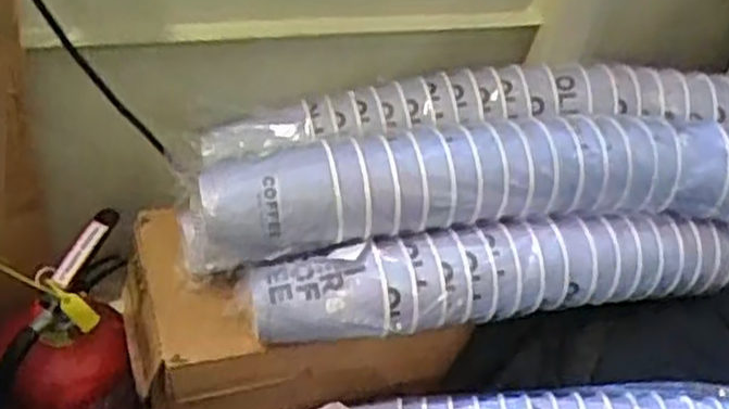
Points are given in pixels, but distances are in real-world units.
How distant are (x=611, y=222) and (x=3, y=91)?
53.9cm

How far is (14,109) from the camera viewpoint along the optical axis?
28.24 inches

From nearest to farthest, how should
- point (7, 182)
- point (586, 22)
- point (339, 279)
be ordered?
point (339, 279)
point (7, 182)
point (586, 22)

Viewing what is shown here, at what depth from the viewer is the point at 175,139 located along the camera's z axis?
76.1 centimetres

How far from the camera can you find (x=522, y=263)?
28.27 inches

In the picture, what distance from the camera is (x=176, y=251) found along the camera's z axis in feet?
2.556

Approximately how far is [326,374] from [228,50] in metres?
0.302

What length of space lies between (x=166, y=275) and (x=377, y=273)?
0.693 feet

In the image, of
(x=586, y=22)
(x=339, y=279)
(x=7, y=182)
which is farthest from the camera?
(x=586, y=22)

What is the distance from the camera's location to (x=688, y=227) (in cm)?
78.5

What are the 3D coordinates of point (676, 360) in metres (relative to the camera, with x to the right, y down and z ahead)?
(0.290, 0.146, 0.797)

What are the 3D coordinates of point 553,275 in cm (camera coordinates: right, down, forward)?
(16.3, 6.2, 73.7)

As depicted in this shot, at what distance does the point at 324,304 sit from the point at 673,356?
0.348m

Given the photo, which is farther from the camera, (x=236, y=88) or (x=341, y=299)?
(x=236, y=88)

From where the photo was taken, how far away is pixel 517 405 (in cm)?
72.7

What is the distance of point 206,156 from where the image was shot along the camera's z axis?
773 millimetres

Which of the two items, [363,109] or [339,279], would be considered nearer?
[339,279]

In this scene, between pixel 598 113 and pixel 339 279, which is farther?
pixel 598 113

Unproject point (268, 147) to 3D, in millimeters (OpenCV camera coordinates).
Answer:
(-90, -54, 784)

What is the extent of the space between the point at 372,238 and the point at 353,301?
57mm

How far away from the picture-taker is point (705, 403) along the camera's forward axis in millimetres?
724

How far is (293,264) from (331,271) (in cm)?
3.2

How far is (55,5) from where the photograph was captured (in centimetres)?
79.5
